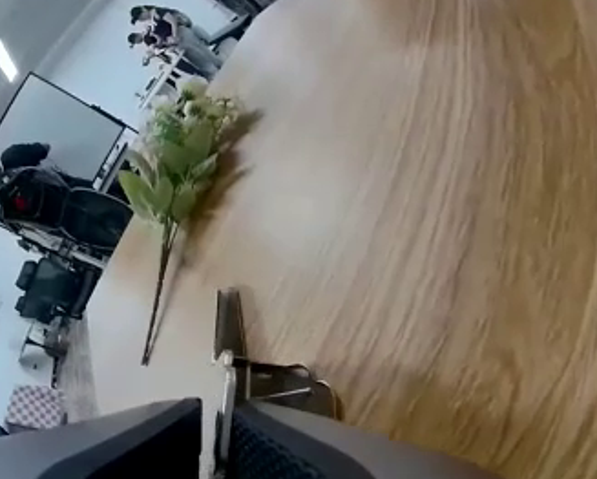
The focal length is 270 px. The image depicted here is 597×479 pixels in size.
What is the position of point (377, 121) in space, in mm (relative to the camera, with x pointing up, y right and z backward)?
(82, 58, -197)

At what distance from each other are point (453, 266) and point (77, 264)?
3.16 m

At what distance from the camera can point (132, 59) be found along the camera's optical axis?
439.5 cm

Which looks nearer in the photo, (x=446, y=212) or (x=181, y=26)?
(x=446, y=212)

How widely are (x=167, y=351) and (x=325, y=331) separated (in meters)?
0.15

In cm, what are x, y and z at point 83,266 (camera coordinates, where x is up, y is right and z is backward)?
(-23.8, -221.0, -227.8)

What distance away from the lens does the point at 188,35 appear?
313.4cm

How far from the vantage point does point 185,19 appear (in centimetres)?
310.9

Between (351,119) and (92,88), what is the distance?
6140mm

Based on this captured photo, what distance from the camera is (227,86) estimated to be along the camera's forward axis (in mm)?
476

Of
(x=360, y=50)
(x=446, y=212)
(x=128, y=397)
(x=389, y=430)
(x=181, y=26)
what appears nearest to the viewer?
(x=389, y=430)

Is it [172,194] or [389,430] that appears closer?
[389,430]

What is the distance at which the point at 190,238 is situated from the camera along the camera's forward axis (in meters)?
0.28

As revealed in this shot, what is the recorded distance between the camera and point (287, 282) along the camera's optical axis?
0.18m

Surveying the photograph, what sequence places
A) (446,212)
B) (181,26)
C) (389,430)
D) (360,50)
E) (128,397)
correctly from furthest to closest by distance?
(181,26) > (360,50) > (128,397) > (446,212) > (389,430)

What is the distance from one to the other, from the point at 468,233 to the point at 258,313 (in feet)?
0.42

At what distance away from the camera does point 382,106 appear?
0.20m

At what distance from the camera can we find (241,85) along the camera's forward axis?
0.43 meters

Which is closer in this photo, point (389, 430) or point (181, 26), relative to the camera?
point (389, 430)

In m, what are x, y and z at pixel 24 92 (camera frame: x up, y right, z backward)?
(1.243, -1.964, -1.328)

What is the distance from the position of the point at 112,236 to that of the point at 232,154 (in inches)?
57.89

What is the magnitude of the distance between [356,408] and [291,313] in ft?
0.21

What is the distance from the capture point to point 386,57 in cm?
22.4
